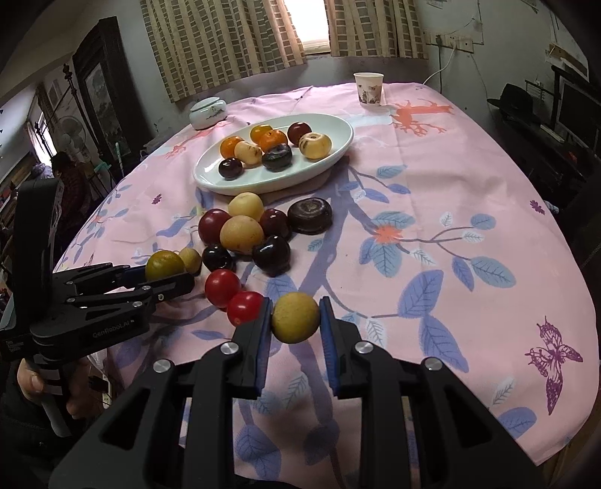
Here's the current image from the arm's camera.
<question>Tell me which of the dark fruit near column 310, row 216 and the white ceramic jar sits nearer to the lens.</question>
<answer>The dark fruit</answer>
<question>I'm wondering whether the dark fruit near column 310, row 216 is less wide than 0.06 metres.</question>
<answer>Yes</answer>
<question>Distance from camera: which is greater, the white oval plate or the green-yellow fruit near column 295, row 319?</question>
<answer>The white oval plate</answer>
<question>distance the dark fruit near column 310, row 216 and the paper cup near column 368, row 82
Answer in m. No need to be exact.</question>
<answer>0.43 metres</answer>
